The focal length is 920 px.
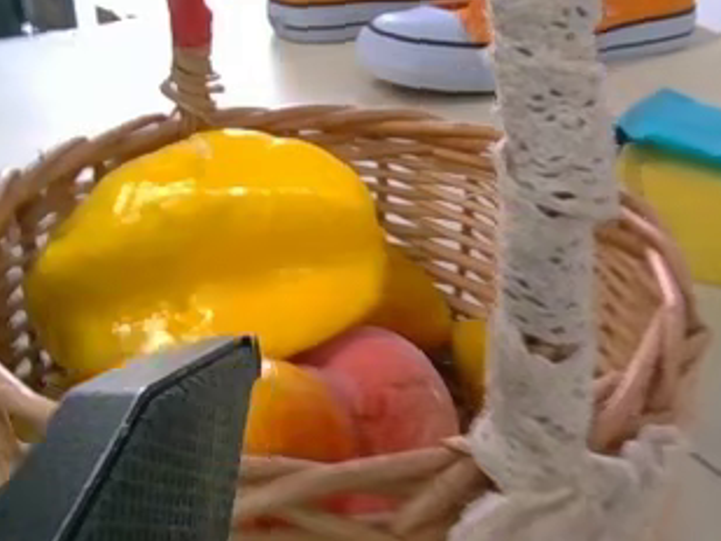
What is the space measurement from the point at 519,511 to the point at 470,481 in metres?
0.014

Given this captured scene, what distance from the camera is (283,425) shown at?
0.715 ft

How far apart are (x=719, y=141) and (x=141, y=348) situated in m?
0.281

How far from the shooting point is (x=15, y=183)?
0.270 m

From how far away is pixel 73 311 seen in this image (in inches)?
9.58

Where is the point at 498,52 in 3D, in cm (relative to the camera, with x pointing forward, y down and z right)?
(13.5, -3.2, 2.0)

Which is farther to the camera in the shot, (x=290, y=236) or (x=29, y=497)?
(x=290, y=236)

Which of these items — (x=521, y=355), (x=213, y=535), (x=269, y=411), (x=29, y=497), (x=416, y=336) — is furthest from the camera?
(x=416, y=336)

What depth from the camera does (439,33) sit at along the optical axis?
0.602 meters

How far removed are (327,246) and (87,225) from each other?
0.062 m

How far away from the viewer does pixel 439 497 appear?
159 millimetres

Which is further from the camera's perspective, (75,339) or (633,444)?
(75,339)

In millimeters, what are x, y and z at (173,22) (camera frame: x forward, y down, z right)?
(290, -74, -55)

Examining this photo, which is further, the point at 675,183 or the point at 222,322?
the point at 675,183

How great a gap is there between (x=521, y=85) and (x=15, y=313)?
172 mm

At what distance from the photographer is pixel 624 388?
0.615 ft

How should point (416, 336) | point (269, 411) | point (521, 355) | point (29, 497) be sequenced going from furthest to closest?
1. point (416, 336)
2. point (269, 411)
3. point (521, 355)
4. point (29, 497)

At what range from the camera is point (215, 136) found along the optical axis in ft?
0.880

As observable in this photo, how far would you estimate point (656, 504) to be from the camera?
16.8 centimetres

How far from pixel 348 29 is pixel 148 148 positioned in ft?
1.400

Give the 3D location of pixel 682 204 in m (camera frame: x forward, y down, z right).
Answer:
(0.400, -0.030, 0.144)

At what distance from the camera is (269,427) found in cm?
21.6
